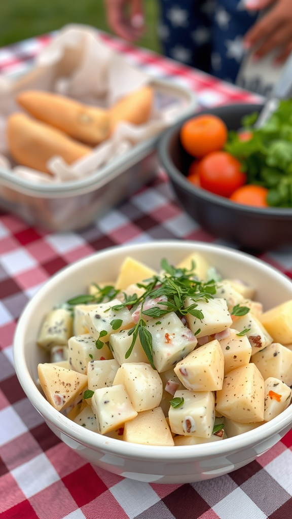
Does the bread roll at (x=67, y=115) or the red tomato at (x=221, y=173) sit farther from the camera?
Of the bread roll at (x=67, y=115) and the red tomato at (x=221, y=173), the one farther from the camera is the bread roll.
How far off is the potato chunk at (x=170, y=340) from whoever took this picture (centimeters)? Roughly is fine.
The potato chunk at (x=170, y=340) is at a depth of 54 centimeters.
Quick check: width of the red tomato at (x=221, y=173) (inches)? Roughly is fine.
The span of the red tomato at (x=221, y=173) from edge to edge is 2 inches.
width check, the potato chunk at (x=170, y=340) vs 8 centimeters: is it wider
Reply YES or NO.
NO.
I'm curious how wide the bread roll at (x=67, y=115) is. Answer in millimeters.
Side to side, the width of the bread roll at (x=67, y=115) is about 41 millimeters.
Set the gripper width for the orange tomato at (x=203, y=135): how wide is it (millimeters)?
To grasp the orange tomato at (x=203, y=135), the gripper must open about 55 millimeters.
